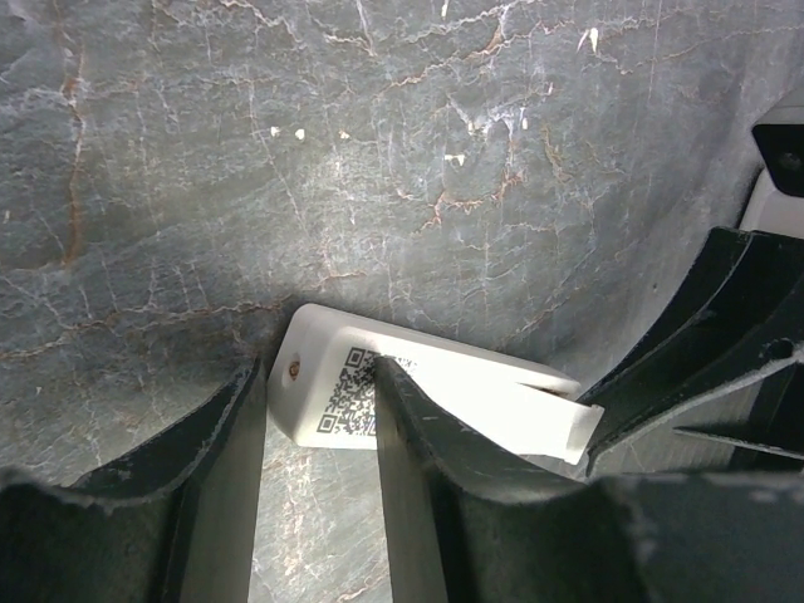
Input: Compared with the jaws, is the white remote control near (493, 388) on the left or the right?
Output: Aligning the TCP with the white remote control near (493, 388) requires a shift to the right.
Input: Looking down the gripper's axis, how far ahead of the tips is the white remote control near (493, 388) (cm)?
Output: The forward distance from the fingertips along the approach axis to the white remote control near (493, 388) is 1.4 centimetres.
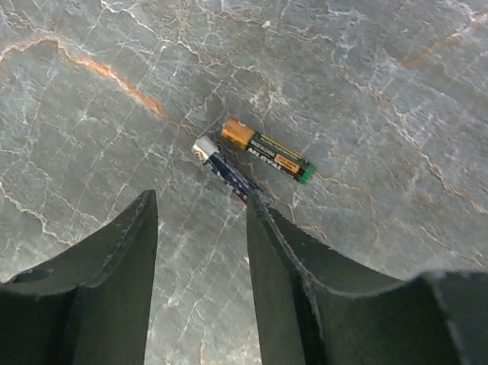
Input: Compared with the jaws, is the dark battery near (254, 143) on the left or the right?
Output: Aligning the TCP with the dark battery near (254, 143) requires a shift to the right.
Input: Looking down the gripper's axis, how far ahead of the tips is the dark battery near (254, 143) (cm)?
Output: The forward distance from the fingertips along the approach axis to the dark battery near (254, 143) is 3.3 centimetres.
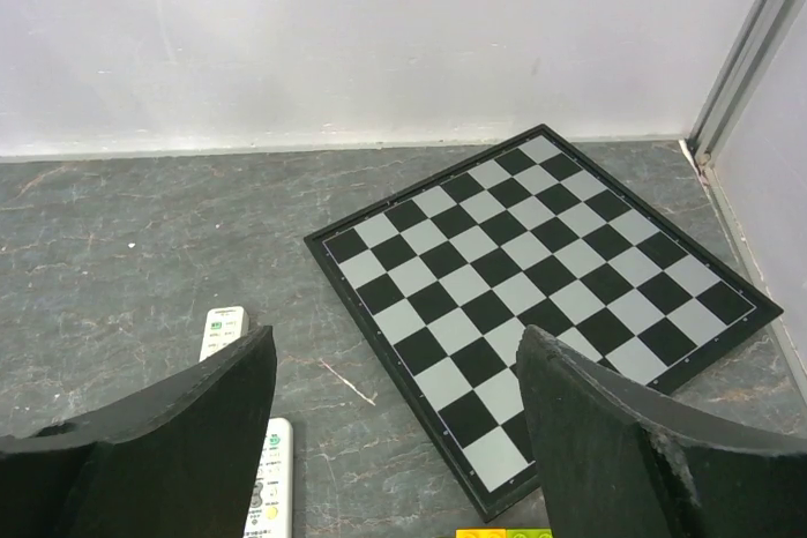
Input: Compared with the jaws, is the white remote control near (269, 482) on the left or the right?
Output: Aligning the TCP with the white remote control near (269, 482) requires a shift to the left.
Input: Looking down the gripper's axis, how far ahead of the tips is the white remote control near (269, 482) (cm)?
Output: The forward distance from the fingertips along the approach axis to the white remote control near (269, 482) is 3.6 centimetres.
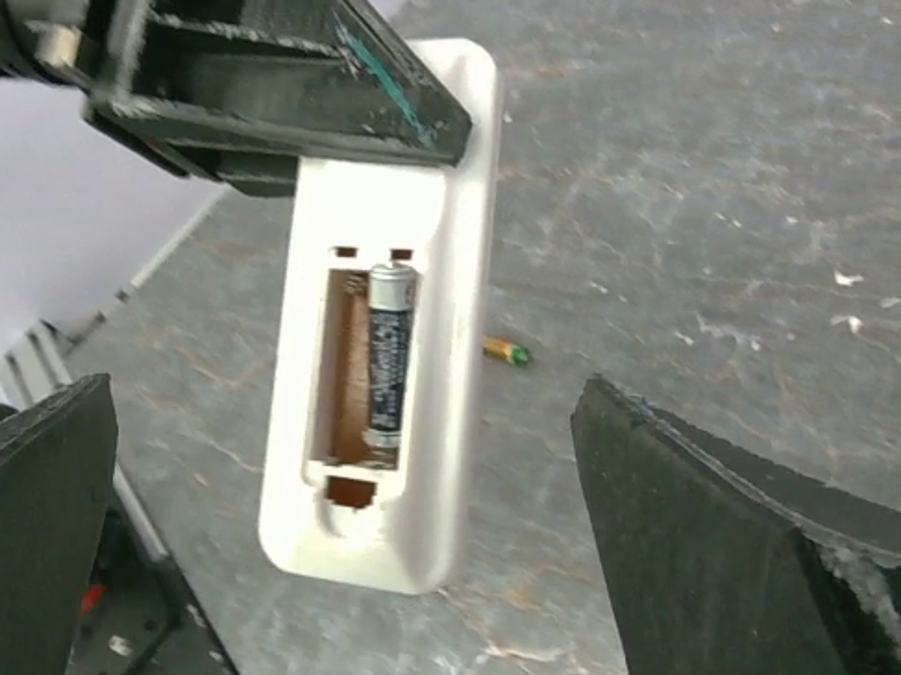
Input: Compared with the jaws, is the dark battery near (393, 278) on the left or the right?
Output: Aligning the TCP with the dark battery near (393, 278) requires a shift to the right.
Input: Looking down the gripper's axis, how far ahead of the tips is the dark battery near (393, 278) (cm)?
Output: The forward distance from the fingertips along the approach axis to the dark battery near (393, 278) is 3.7 centimetres.
